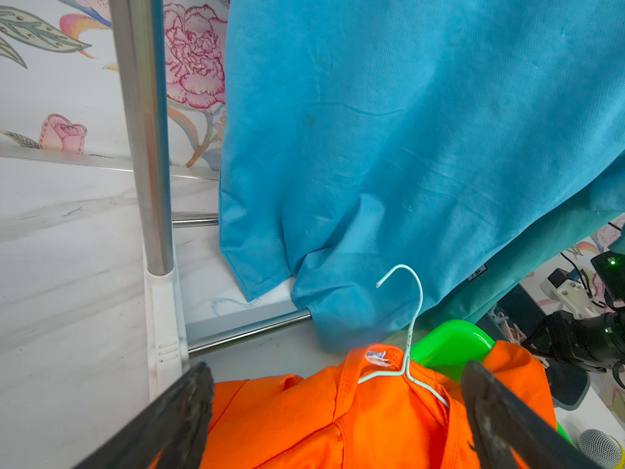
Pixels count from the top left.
Right now, the orange t-shirt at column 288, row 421 is 0.111 m from the gripper tips.
